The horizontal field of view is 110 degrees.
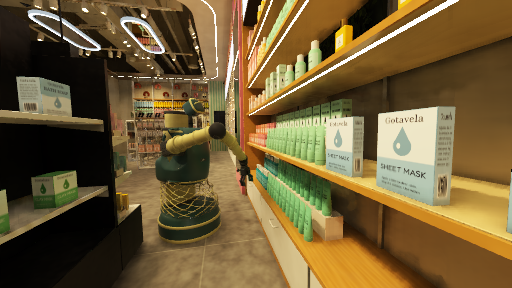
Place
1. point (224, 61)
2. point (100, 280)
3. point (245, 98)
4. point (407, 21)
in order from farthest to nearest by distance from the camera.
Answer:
point (224, 61) → point (245, 98) → point (100, 280) → point (407, 21)

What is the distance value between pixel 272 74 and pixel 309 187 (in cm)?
84.5

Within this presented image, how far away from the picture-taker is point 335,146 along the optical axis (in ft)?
2.092

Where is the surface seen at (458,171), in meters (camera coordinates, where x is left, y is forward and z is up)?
(-0.632, 0.565, -0.086)

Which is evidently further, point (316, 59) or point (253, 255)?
point (253, 255)

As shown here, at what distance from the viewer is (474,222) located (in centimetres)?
28.7

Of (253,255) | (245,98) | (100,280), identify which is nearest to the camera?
(100,280)

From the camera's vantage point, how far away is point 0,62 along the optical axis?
0.852 m

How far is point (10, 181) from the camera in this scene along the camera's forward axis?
34.58 inches

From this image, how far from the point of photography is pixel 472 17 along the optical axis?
1.230ft

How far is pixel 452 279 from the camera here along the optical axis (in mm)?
587

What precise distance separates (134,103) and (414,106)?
942.2 centimetres

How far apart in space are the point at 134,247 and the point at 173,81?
8.118 metres

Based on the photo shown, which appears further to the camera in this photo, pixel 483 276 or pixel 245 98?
pixel 245 98

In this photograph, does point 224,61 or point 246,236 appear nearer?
point 246,236

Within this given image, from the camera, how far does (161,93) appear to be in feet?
26.864

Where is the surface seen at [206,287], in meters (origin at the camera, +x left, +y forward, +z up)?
(0.294, 1.072, -0.851)

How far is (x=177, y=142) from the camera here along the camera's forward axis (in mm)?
1338

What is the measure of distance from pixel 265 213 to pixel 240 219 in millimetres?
499

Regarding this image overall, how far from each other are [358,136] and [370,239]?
662 millimetres

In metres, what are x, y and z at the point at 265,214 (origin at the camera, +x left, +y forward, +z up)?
(-0.080, 1.515, -0.590)

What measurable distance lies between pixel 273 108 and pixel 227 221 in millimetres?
1248

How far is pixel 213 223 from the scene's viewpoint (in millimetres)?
1611
